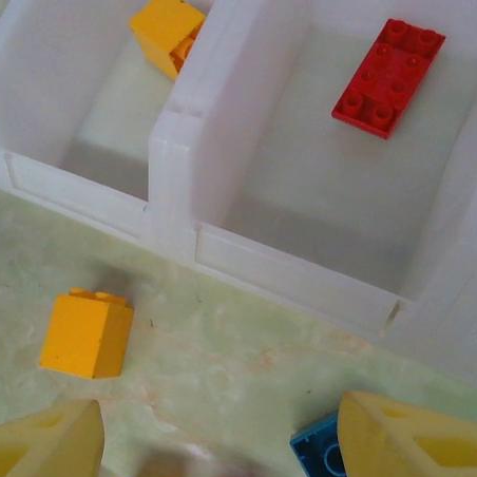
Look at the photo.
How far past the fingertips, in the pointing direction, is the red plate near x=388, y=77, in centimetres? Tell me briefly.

Roughly 16.2cm ahead of the tips.

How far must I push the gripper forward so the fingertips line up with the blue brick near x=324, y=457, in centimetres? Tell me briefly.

Something like 5.6cm.

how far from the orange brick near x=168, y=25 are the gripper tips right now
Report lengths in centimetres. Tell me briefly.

Approximately 22.6cm.

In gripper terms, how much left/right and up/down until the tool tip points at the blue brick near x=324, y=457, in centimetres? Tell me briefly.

Just 4.7cm to the right and 8.3cm down.

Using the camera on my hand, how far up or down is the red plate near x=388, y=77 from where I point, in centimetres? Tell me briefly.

6.7cm up.

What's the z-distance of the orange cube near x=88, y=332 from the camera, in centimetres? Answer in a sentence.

It's 20.7cm away.

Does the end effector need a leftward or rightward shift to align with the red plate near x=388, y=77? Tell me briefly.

Right for the red plate near x=388, y=77.

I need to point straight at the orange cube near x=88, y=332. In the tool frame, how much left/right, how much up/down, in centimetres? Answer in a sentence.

It's 6.4cm to the left and 5.1cm down in the gripper's frame.

